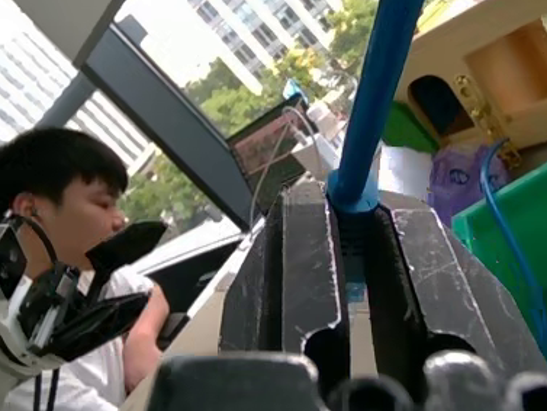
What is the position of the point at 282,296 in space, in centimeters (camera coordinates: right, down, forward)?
(0.1, 1.1, 6.9)

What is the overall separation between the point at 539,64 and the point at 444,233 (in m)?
0.512

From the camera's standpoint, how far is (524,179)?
0.344 meters

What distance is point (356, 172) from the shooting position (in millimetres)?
85

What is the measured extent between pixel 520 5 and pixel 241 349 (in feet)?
1.476

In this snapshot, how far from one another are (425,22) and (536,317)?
0.318m

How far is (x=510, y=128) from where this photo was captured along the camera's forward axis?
0.502 metres

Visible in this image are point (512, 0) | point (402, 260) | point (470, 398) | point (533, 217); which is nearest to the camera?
point (470, 398)

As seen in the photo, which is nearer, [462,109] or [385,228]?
[385,228]

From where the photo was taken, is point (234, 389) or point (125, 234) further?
point (125, 234)

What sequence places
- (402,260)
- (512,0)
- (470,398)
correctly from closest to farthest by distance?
1. (470,398)
2. (402,260)
3. (512,0)

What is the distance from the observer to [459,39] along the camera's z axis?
48.3cm

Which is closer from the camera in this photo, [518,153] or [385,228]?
[385,228]

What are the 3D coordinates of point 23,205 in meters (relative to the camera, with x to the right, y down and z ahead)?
(-0.366, -0.001, 0.858)

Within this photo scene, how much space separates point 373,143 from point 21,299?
40.2 cm

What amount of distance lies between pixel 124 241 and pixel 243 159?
91.5 centimetres

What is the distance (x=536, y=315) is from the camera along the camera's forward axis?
0.314m

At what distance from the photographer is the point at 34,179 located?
2.849 feet

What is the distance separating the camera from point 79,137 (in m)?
0.904

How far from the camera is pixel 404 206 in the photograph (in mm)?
88

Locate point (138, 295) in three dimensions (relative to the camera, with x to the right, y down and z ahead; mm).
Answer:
(-103, 69, 447)

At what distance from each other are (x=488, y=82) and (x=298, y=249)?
1.567 feet

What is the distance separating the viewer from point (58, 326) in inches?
16.78
